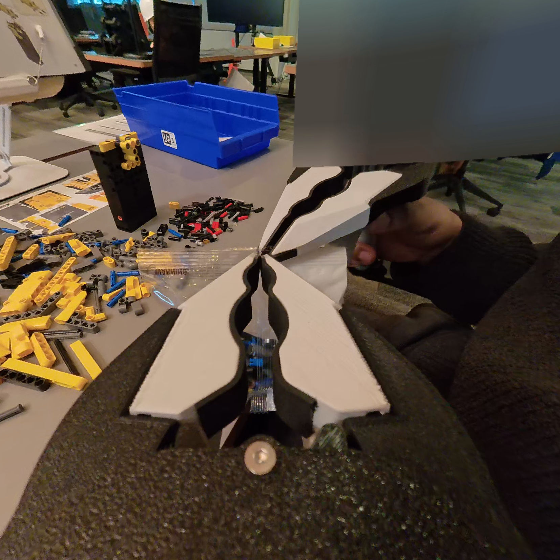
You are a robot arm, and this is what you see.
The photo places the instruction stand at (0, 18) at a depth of 13.7 in.
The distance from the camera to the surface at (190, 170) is 20.8 in.
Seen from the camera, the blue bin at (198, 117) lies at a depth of 19.0 in.
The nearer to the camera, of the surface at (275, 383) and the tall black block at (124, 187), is the surface at (275, 383).
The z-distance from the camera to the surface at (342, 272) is 6.8 in.
